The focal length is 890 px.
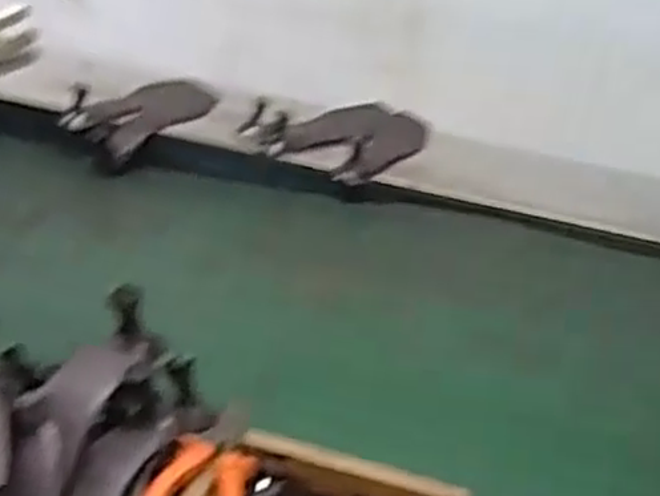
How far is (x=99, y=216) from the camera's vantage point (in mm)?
1107

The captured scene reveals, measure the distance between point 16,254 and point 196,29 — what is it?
1381 mm

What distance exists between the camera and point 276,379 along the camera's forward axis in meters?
0.834

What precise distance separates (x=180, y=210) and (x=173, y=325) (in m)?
0.247

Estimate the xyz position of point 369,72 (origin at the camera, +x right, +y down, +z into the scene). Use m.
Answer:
(0.094, -0.420, 2.139)

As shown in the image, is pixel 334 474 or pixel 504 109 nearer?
pixel 334 474

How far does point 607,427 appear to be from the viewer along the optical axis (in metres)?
0.779

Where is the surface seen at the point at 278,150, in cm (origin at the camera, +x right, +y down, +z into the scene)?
(-6.7, -12.8, 118.4)

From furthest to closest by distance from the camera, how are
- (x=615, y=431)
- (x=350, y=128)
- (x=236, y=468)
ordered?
(x=350, y=128)
(x=615, y=431)
(x=236, y=468)

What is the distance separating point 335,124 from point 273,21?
40.91 inches

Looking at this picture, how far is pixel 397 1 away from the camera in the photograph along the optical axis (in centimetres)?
205.6

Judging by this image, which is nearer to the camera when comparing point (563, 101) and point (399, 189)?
point (399, 189)

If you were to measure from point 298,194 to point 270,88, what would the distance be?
1.161m

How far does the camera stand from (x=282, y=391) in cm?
82.0

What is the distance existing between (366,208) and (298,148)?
0.178 m

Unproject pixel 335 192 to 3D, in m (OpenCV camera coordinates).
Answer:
(0.008, -0.072, 1.150)

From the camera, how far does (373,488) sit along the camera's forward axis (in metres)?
0.615

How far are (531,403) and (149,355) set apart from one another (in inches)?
13.75

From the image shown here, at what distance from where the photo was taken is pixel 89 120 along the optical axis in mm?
1189

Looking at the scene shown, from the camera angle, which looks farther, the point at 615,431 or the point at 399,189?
the point at 399,189

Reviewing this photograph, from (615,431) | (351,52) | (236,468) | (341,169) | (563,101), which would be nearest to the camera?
(236,468)

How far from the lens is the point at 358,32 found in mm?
2123

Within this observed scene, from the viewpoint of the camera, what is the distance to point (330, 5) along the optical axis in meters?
2.136
